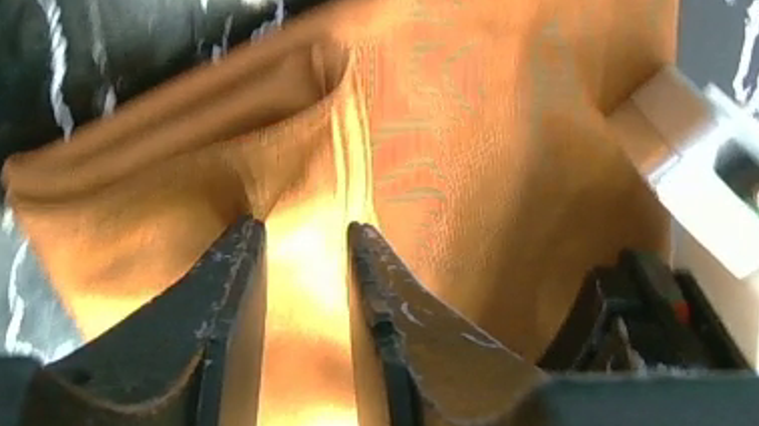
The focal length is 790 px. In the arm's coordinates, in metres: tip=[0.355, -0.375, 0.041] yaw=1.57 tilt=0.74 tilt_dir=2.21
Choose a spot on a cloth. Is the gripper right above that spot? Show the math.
Cloth: at (430, 107)
Spot straight below the gripper: (272, 206)
Error right in the picture ≈ 0.050 m
Error up in the picture ≈ 0.007 m
Picture right, in the arm's axes = (cos(yaw), sin(yaw)) = (cos(1.57), sin(1.57)) = (0.001, 1.000)
Picture up, in the arm's axes = (-sin(yaw), cos(yaw)) = (-1.000, 0.001)
Move = error right × picture right + error up × picture up = 0.050 × (0.001, 1.000) + 0.007 × (-1.000, 0.001) = (-0.007, 0.050) m
Target = tip + move = (0.355, -0.375) + (-0.007, 0.050) = (0.348, -0.325) m
Distance to move = √((-0.007)² + 0.050²) = 0.050 m
Lined up (within 0.02 m)? 0.050 ≥ 0.02, so no
